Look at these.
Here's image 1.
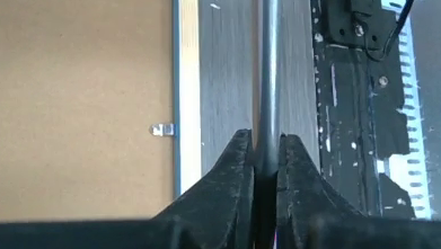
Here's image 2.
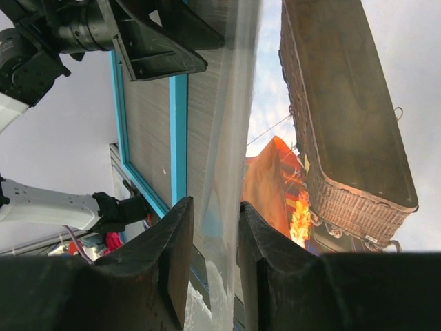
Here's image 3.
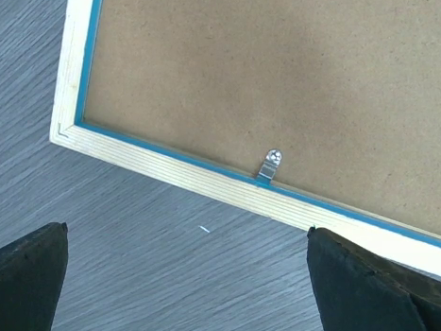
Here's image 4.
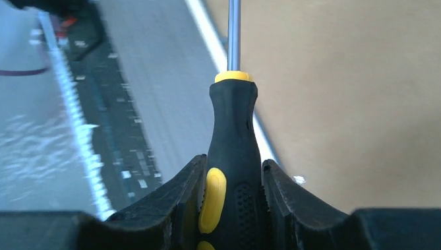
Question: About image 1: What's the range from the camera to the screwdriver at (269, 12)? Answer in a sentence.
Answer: I'd estimate 0.102 metres.

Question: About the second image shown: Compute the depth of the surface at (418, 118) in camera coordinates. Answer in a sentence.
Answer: I'd say 0.178 metres.

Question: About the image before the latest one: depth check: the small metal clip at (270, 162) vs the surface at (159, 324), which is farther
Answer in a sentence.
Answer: The surface at (159, 324), it's more distant.

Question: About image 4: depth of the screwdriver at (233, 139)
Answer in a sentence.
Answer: The depth is 0.111 metres.

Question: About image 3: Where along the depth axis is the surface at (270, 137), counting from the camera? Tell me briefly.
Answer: Roughly 0.228 metres from the viewpoint.

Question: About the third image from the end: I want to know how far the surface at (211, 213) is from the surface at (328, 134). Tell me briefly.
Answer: ~0.290 metres

